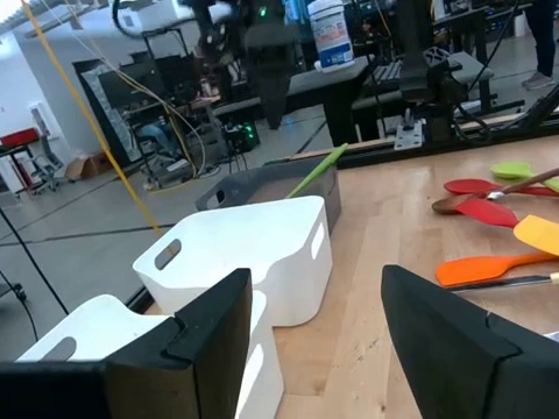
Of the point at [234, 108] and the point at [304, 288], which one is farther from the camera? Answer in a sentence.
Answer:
The point at [234, 108] is further away.
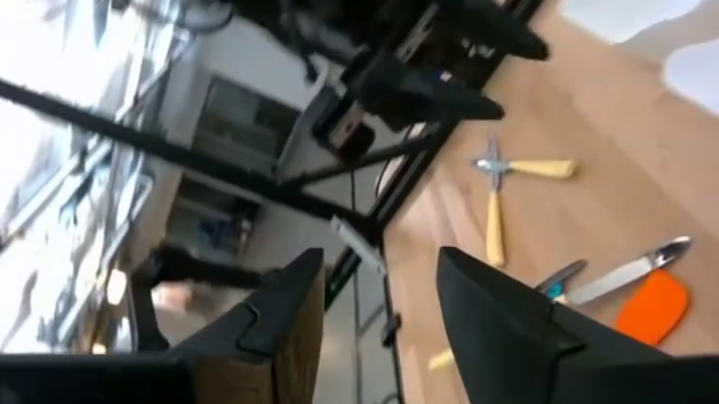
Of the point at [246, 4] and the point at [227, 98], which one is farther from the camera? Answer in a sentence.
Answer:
The point at [227, 98] is further away.
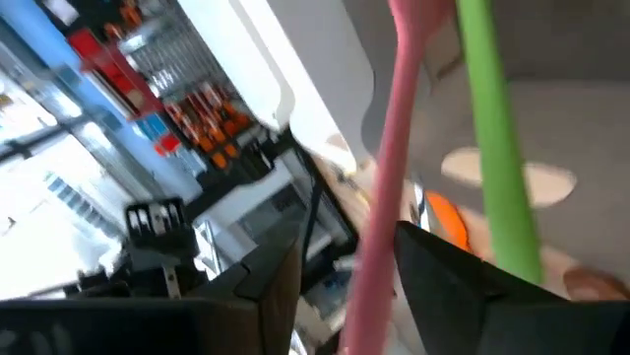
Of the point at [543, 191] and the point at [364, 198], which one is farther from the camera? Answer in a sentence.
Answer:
The point at [364, 198] is further away.
